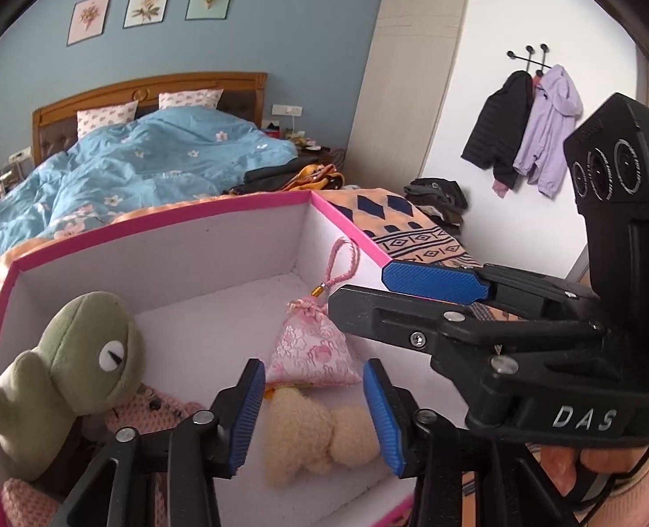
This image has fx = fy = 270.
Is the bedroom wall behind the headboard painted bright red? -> No, it is a grey-blue colour.
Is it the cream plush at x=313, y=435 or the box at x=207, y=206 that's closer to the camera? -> the cream plush
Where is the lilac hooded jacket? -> Hanging on the wall hooks, next to a black jacket
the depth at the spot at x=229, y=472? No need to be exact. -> approx. 0.06m
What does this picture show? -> Black gripper jaws with blue pads reach over a pink-edged white box of soft toys in a bedroom.
